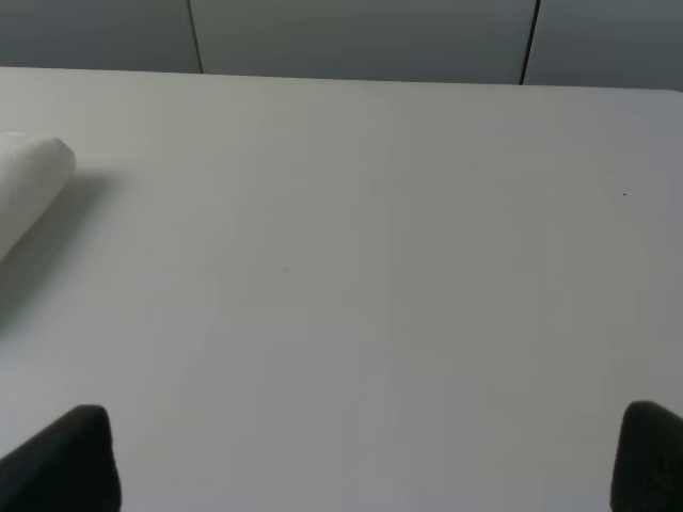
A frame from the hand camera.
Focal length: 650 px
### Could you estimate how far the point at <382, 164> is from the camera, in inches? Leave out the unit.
22.3

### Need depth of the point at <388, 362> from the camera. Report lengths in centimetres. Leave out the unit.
43.9

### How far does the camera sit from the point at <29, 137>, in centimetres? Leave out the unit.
53.4

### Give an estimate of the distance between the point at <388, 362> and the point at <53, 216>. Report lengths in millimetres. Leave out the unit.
292

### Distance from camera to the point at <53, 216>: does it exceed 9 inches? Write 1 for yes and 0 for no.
1

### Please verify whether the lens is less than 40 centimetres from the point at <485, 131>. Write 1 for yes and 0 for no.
0

